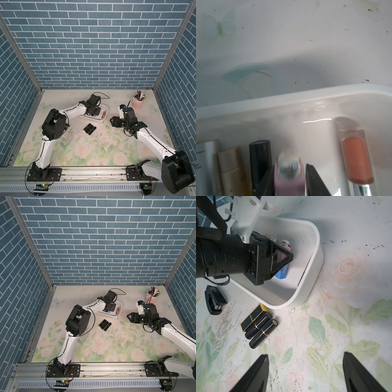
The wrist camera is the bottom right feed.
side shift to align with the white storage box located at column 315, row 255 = Right: 20 mm.
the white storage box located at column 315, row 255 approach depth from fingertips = 140 mm.
